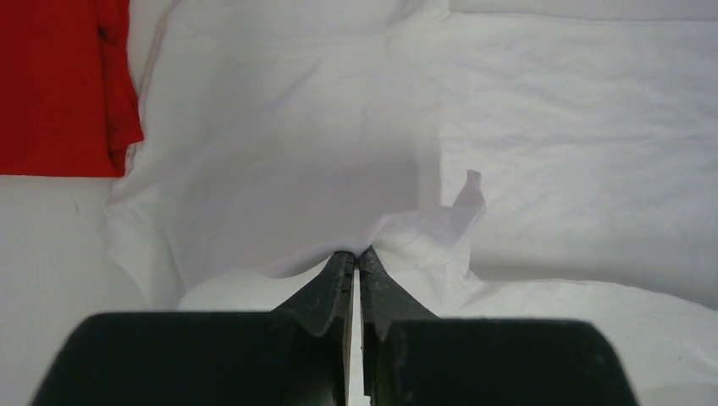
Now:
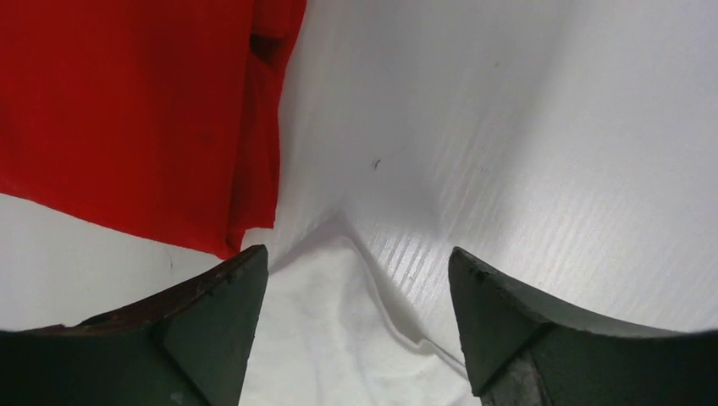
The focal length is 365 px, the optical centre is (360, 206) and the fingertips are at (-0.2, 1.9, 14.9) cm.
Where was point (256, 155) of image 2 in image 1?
[117, 97]
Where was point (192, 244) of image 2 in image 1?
[82, 172]
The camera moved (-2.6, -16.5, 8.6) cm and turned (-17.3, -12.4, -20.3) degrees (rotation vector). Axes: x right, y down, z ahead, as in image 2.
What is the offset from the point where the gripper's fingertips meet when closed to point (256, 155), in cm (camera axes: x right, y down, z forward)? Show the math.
In image 1: (117, 97)
Lens distortion: small
With the camera's turn undone = (117, 97) rotated by (17.3, 12.4, 20.3) degrees = (259, -92)
Disparity in y = -92 - 155 = -247 px
Pixels from centre = -92 - 206 = -298 px
Depth = (focal length × move down - pixels from centre × move ahead) / disparity = (365 × (-16.5) - (-298) × 8.6) / (-247) = (-6022.5 - (-2562.8)) / (-247) = -3459.7 / (-247) = 14.0 cm
Right of the camera = (x - centre x) × depth / focal length = (256 - 360) × 14.0 / 365 = -4.0 cm
Down from the camera = (y - centre y) × depth / focal length = (155 - 206) × 14.0 / 365 = -2.0 cm
Offset = (right, down, depth) - fingertips = (-4.0, -2.0, 14.0) - (-0.2, 1.9, 14.9) = (-3.8, -3.9, -0.9) cm
Would closing now pinch that exact spot? no
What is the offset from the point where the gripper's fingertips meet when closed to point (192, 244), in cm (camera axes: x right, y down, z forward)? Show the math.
In image 1: (82, 172)
Lens distortion: small
With the camera's turn undone = (82, 172) rotated by (17.3, 12.4, 20.3) degrees = (213, -15)
Disparity in y = -15 - 244 = -259 px
Pixels from centre = -15 - 206 = -221 px
Depth = (focal length × move down - pixels from centre × move ahead) / disparity = (365 × (-16.5) - (-221) × 8.6) / (-259) = (-6022.5 - (-1900.6)) / (-259) = -4121.9 / (-259) = 15.9 cm
Right of the camera = (x - centre x) × depth / focal length = (192 - 360) × 15.9 / 365 = -7.3 cm
Down from the camera = (y - centre y) × depth / focal length = (244 - 206) × 15.9 / 365 = 1.7 cm
Offset = (right, down, depth) - fingertips = (-7.3, 1.7, 15.9) - (-0.2, 1.9, 14.9) = (-7.1, -0.2, 1.0) cm
Would closing now pinch that exact spot? no
